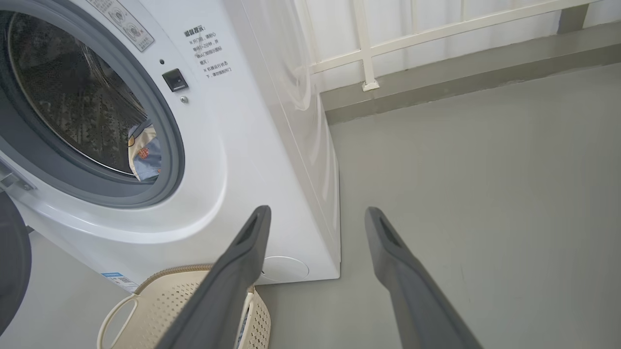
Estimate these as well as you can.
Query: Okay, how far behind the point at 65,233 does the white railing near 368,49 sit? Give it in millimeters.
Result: 460mm
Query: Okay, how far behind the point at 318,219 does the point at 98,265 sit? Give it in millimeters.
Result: 139mm
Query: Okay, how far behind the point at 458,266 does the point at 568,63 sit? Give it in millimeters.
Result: 360mm
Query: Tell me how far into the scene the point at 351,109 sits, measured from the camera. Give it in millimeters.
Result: 930mm
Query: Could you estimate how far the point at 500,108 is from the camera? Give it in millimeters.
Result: 740mm
